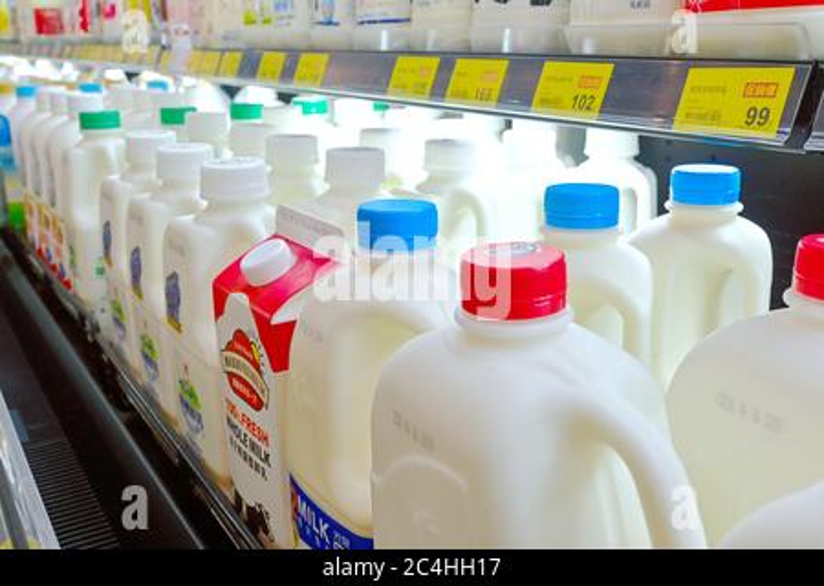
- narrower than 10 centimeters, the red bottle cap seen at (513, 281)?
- yes
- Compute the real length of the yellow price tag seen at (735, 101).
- 5.4 centimeters
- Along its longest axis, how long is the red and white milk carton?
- 20.0 centimeters
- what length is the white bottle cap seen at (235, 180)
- 4.6 centimeters
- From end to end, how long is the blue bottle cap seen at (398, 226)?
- 4.1 centimeters
